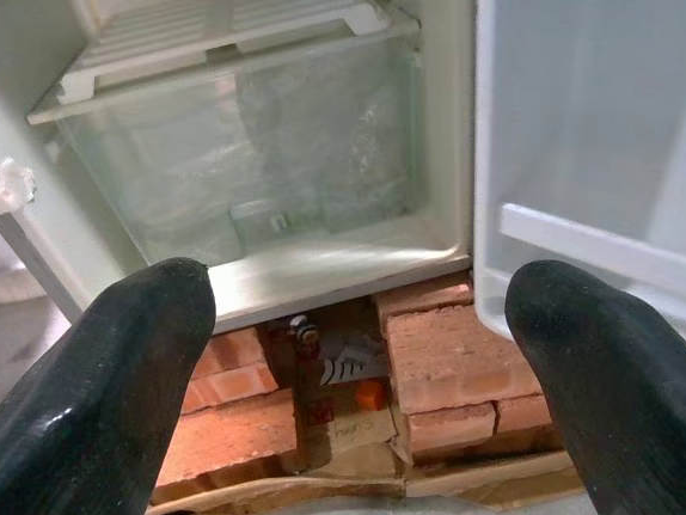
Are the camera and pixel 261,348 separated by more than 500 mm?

Yes.

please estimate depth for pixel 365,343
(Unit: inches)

30.4

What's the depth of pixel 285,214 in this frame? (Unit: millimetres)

579

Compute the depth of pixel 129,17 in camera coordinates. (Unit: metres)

0.589

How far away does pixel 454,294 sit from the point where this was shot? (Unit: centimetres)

56.4

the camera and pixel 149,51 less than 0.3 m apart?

No.

